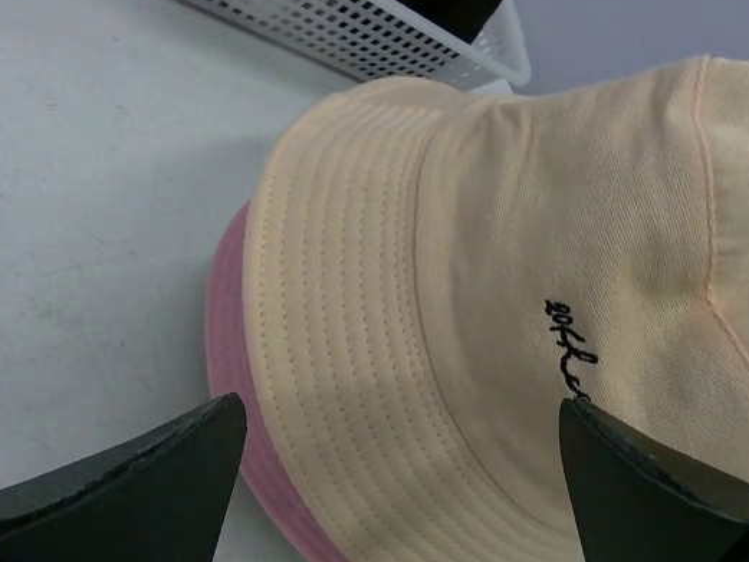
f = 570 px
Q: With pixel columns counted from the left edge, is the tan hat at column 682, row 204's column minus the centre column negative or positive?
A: positive
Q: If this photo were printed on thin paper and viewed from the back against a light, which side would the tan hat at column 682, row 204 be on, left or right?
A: left
